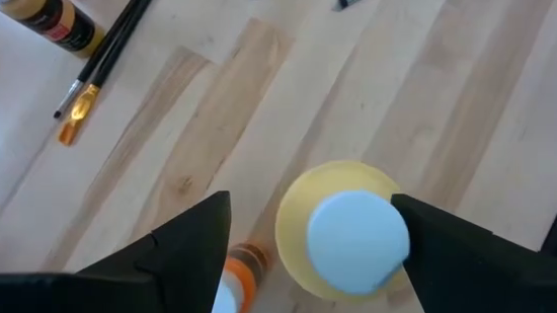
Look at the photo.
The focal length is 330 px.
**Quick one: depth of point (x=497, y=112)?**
26.5 cm.

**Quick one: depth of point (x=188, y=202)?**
27.7 cm.

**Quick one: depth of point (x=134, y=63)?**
29.1 cm.

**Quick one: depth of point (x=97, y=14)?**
29.7 cm.

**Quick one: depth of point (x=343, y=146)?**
27.2 cm.

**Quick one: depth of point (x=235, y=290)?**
17.3 cm.

